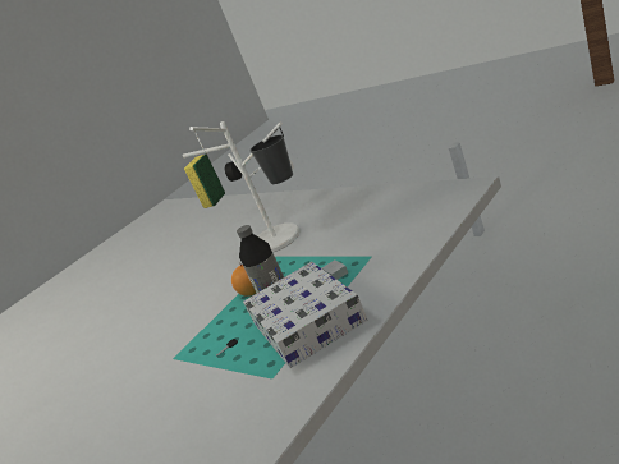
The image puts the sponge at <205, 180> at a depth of 1215 millimeters.
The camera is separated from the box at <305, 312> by 996 millimeters.
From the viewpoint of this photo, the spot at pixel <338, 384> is 892 millimeters away.
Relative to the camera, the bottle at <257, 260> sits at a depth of 1125 millimeters.
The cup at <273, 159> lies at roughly 1239 millimeters from the camera.
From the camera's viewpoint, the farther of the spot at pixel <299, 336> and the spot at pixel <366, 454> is the spot at pixel <366, 454>.
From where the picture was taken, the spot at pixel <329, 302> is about 996 millimeters away.
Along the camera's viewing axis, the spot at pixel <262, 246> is 1133 millimeters out.
